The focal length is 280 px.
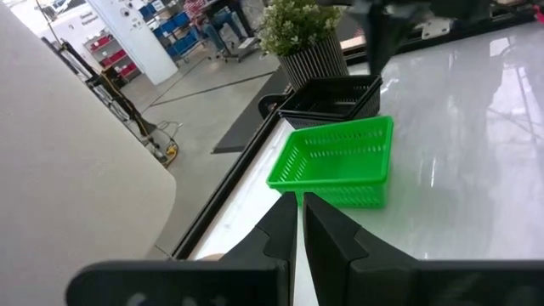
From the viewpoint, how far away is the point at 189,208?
206.8 centimetres

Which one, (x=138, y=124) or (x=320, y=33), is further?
(x=138, y=124)

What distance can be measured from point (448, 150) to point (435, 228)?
117mm

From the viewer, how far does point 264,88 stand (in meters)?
3.14

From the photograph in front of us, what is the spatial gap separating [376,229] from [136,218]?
0.839ft

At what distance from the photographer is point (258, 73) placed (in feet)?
11.88

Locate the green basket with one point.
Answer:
(335,161)

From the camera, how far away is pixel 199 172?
2.41 meters

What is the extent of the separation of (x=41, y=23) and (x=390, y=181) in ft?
18.82

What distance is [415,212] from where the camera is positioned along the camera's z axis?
0.31m

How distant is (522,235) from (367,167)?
178mm

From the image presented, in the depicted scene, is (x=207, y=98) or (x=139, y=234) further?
(x=207, y=98)

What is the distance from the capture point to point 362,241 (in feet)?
0.22

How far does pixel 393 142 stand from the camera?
411 millimetres

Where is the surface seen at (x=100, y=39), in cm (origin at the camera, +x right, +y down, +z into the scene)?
(-294.0, -196.5, 460.8)

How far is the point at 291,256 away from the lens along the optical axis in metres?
0.06

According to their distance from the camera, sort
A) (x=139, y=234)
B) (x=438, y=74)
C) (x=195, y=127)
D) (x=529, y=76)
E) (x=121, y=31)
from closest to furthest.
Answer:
(x=139, y=234) → (x=529, y=76) → (x=438, y=74) → (x=195, y=127) → (x=121, y=31)

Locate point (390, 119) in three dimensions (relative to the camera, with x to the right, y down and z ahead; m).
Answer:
(0.147, -0.046, 0.348)
